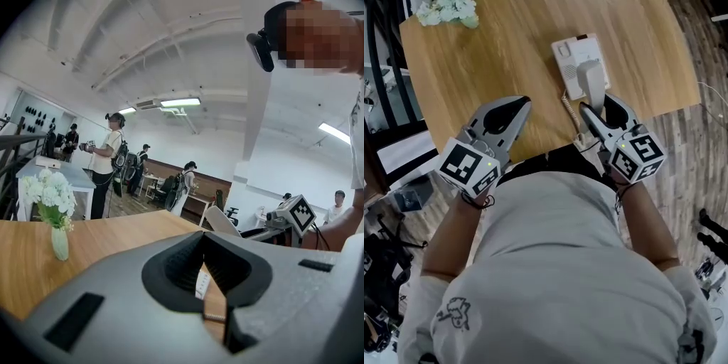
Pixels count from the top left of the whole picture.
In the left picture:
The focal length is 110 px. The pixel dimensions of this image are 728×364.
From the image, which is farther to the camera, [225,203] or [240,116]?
[225,203]

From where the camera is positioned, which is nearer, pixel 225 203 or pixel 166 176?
pixel 225 203

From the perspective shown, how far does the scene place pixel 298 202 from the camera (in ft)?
0.44

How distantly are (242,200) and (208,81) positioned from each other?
3.28 meters

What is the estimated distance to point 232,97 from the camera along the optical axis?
1.97m

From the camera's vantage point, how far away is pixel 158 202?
143.53 inches

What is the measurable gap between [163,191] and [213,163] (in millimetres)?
1885

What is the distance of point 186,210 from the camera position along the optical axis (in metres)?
3.60

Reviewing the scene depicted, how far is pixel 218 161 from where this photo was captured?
329.1 centimetres

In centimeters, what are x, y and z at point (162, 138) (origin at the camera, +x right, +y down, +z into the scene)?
(-86.2, -184.7, 441.5)

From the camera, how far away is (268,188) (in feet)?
8.03

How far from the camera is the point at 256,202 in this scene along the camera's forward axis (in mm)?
2624

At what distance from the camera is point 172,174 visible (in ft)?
13.21

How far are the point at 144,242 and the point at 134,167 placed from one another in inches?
139.71

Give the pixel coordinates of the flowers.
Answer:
(50, 202)

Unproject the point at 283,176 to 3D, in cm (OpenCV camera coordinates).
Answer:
(288.6, -16.9, 224.1)

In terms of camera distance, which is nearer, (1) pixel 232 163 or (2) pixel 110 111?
(1) pixel 232 163

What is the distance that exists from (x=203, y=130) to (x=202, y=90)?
1489 mm
